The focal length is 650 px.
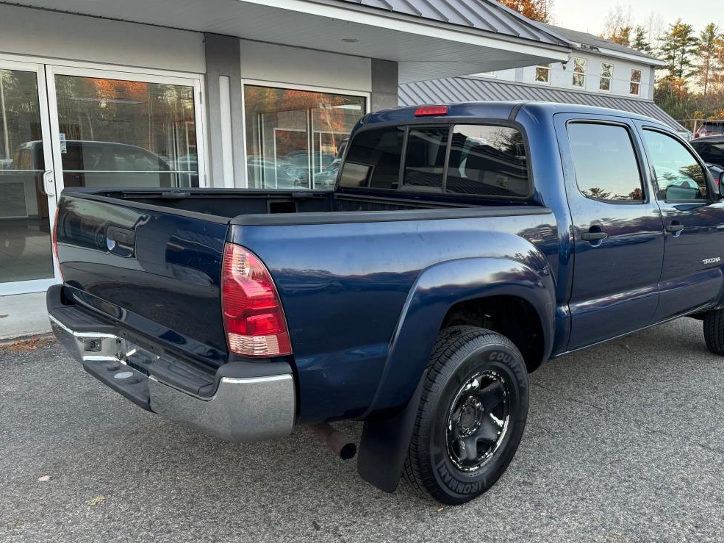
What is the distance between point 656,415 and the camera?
4.09 meters

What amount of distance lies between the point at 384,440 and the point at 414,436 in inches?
5.3

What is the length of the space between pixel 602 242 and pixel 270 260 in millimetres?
2158

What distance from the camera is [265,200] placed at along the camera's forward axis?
4690 mm

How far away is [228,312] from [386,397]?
0.77 metres

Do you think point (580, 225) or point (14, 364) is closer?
point (580, 225)

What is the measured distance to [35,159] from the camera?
745 cm

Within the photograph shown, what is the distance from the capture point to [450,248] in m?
2.86

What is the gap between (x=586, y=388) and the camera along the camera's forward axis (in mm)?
4602

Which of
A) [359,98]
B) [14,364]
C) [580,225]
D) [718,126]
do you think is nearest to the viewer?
[580,225]

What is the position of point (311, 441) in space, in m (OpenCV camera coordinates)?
(-0.29, 0.99, 3.78)

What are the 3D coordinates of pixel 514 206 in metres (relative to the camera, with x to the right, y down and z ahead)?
(0.82, -0.34, 3.44)

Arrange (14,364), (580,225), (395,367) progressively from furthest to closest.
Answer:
(14,364)
(580,225)
(395,367)

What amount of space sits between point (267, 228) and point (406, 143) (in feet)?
6.59

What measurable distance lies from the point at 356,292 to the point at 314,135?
25.1ft

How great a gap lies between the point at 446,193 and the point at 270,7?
12.6 ft

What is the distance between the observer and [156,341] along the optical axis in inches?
113

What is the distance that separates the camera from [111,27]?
7613mm

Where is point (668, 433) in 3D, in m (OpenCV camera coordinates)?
(1.85, 0.98, 3.81)

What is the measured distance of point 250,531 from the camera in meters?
2.87

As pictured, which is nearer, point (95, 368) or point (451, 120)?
point (95, 368)

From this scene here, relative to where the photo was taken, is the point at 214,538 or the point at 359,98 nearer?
the point at 214,538

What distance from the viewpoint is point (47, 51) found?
727cm
